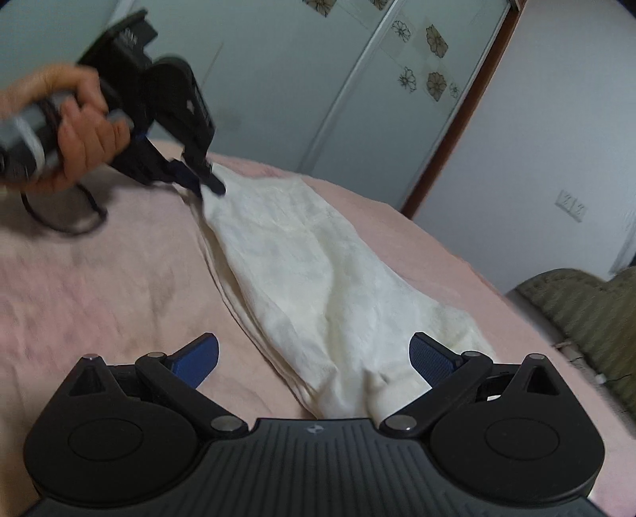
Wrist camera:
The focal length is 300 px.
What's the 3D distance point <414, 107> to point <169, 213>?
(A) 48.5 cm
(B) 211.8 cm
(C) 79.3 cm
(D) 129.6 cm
(D) 129.6 cm

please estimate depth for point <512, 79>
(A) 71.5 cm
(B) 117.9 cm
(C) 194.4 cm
(B) 117.9 cm

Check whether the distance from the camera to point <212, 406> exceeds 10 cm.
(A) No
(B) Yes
(A) No

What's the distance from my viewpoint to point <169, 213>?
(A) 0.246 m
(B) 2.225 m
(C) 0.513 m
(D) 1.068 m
(A) 0.246 m

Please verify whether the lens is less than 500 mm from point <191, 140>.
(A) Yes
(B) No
(A) Yes

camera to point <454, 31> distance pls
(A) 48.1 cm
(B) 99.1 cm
(B) 99.1 cm

